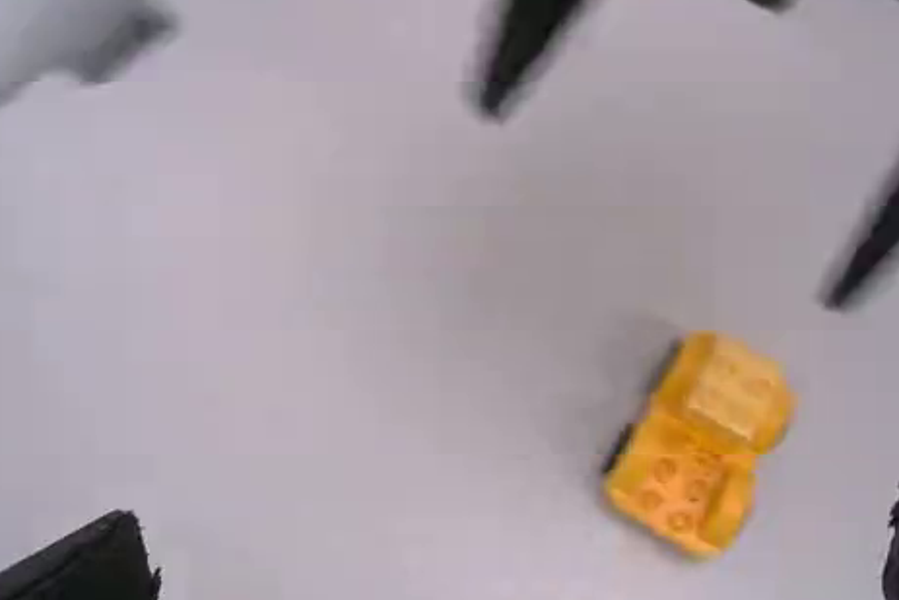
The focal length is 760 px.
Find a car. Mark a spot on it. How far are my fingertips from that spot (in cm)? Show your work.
Where the fingertips would meet: pixel (519, 550), depth ≈ 9.5 cm
Car: pixel (699, 443), depth ≈ 33.3 cm
Forward = object depth - fingertip depth = 33.3 - 9.5 = 23.8 cm
Right of the fingertips ≈ 8.0 cm
Down from the fingertips ≈ 4.0 cm
Distance = √(forward² + right² + down²) = √(23.8² + 8.0² + 4.0²) = 25.4 cm
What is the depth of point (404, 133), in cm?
42.3
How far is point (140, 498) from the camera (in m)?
0.316
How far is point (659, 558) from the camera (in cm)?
32.9
